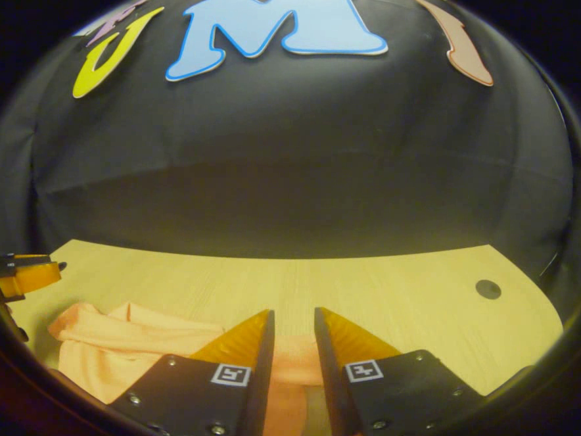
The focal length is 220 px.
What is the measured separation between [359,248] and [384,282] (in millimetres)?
78

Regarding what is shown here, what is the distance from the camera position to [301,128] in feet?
0.823

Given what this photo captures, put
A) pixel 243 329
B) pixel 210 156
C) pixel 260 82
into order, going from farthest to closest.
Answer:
pixel 210 156 → pixel 260 82 → pixel 243 329

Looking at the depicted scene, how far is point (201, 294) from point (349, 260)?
24.2cm

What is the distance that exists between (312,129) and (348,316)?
268 millimetres

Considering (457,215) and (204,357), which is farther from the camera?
(457,215)

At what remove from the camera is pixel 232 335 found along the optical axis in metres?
0.103

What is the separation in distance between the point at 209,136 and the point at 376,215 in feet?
0.913

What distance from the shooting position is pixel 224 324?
21.0 centimetres

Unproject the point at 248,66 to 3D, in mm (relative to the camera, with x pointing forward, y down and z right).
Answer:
(217, -241, -59)

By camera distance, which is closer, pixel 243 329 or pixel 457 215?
pixel 243 329

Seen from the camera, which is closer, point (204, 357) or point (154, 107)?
point (204, 357)

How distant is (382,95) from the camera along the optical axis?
0.219 meters

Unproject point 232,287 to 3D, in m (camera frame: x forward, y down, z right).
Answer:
(0.279, 0.113, -0.083)

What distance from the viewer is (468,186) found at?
26.5cm

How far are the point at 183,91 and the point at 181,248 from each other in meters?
0.310

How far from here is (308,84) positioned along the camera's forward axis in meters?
0.223

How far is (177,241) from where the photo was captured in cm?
34.6

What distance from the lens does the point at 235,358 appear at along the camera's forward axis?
7.7 cm

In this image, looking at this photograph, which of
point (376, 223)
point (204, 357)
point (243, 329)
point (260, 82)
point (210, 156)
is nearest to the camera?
point (204, 357)

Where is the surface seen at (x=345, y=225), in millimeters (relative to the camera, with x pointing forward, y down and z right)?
(312, 14, 83)

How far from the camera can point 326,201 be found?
0.969 feet

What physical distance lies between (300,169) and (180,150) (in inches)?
7.24
